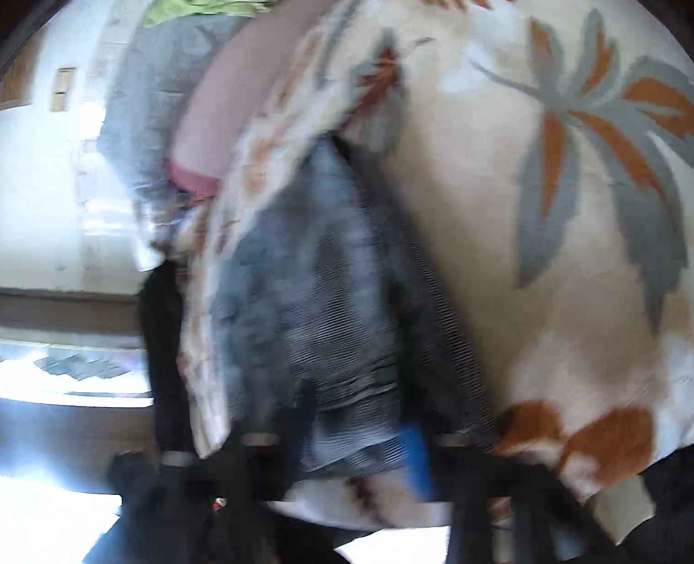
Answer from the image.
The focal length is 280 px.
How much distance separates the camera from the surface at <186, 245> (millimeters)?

748 millimeters

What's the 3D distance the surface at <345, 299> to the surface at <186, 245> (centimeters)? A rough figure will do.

79 centimeters

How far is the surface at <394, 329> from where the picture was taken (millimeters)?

114 millimeters

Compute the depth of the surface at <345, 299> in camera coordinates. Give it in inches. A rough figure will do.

5 inches

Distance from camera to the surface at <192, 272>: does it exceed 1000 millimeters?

No

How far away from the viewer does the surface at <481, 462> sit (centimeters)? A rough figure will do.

6 centimeters

